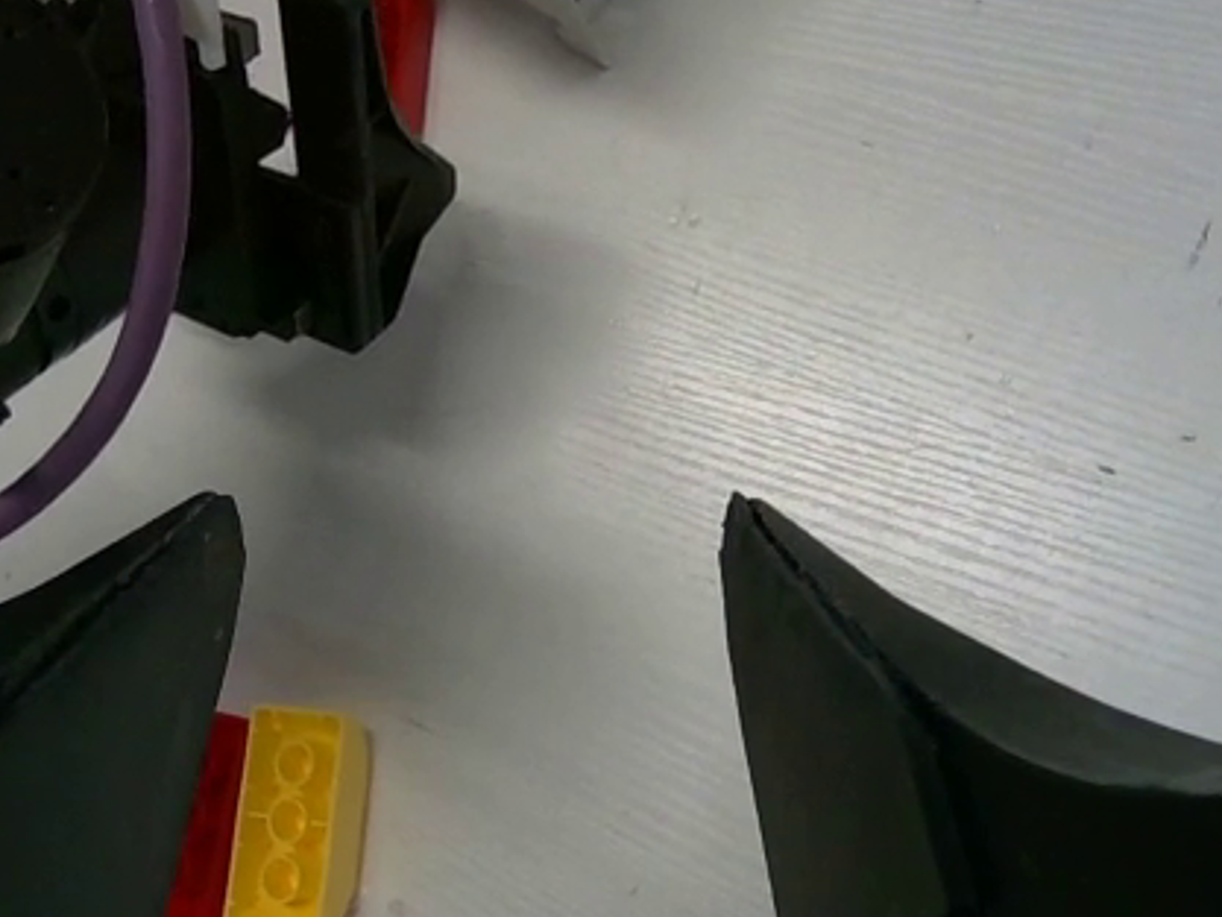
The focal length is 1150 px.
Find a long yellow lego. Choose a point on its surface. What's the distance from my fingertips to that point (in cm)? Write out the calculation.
Where the fingertips would meet: at (479, 523), depth: about 14.9 cm
Long yellow lego: at (309, 757), depth: about 33.7 cm
Ahead = object depth - fingertip depth = 33.7 - 14.9 = 18.8 cm
Right of the fingertips: about -5.8 cm
Down from the fingertips: about 9.0 cm
Straight-line distance = sqrt(ahead^2 + right^2 + down^2) = sqrt(18.8^2 + (-5.8)^2 + 9.0^2) = 21.6 cm
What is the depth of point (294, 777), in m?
0.34
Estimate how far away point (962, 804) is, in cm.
7.1
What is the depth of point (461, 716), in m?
0.35
